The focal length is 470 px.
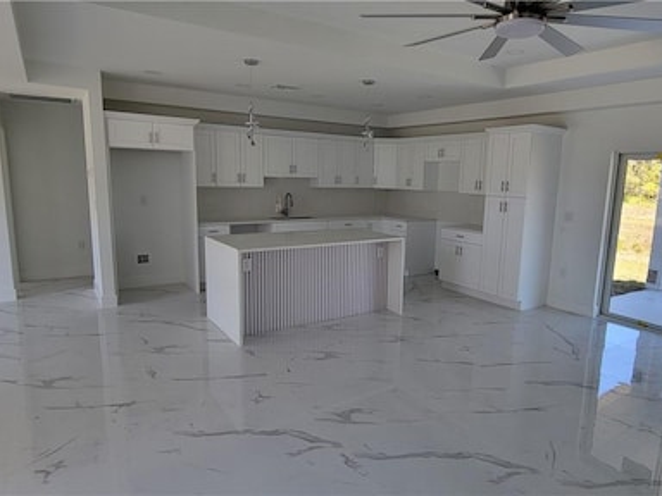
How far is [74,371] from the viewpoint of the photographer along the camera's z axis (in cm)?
370

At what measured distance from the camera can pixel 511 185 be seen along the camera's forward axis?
17.3ft

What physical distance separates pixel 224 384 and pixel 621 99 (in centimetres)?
448

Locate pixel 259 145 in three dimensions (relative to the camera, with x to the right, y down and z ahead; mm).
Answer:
(-941, -1380, 6494)

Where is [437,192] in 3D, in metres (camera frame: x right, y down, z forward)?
(1.65, -0.86, 7.19)

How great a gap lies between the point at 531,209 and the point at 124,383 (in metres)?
4.32

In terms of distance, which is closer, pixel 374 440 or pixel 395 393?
pixel 374 440

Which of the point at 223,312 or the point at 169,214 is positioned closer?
the point at 223,312

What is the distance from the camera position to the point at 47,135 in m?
6.42

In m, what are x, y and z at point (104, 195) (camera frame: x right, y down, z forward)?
(-2.35, -0.55, 5.21)

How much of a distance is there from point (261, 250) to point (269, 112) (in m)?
3.08

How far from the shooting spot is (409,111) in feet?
23.4

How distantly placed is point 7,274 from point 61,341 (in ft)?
5.89

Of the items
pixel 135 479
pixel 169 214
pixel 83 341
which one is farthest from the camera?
pixel 169 214

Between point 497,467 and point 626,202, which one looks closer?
point 497,467

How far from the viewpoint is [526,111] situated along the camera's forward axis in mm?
5366

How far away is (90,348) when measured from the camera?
4142mm

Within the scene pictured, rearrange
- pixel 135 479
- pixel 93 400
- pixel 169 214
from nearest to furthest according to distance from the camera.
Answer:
pixel 135 479 < pixel 93 400 < pixel 169 214

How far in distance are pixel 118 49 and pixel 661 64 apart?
4.46 m

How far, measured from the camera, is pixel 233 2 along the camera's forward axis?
332cm

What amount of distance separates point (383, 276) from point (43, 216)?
4.61 m

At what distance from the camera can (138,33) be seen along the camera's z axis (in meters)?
3.57

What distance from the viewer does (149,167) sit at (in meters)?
6.16
